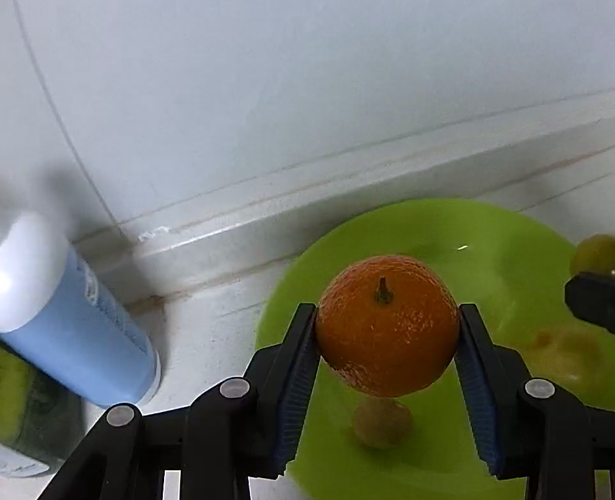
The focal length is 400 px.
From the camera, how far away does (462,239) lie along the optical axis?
25.0 cm

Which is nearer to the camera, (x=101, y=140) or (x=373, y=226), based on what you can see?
(x=101, y=140)

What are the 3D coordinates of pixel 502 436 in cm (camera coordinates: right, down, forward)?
(3.6, 3.8, 6.5)

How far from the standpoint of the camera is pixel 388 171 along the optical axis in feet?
0.841

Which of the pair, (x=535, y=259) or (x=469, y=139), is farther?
(x=469, y=139)

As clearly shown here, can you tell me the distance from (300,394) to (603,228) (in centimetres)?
28.5

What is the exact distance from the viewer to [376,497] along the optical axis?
0.531 ft

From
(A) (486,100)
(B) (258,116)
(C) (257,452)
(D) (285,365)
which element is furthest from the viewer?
(A) (486,100)

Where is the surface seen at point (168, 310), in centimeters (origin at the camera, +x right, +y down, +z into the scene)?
(-10.0, 4.4, 26.8)

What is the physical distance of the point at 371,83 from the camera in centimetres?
21.3

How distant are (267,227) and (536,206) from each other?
0.681ft

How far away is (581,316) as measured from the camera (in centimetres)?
11.8

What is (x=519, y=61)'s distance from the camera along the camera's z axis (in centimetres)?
22.4

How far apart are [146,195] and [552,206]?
296 mm

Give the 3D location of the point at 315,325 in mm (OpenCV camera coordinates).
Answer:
(2, 21, 110)

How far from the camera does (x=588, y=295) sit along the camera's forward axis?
113 millimetres

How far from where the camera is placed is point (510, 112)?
10.15 inches

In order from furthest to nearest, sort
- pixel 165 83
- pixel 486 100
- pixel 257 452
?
pixel 486 100 → pixel 165 83 → pixel 257 452

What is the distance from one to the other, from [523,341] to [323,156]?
0.168 meters

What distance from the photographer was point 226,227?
24.8 cm

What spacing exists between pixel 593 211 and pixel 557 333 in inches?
6.62
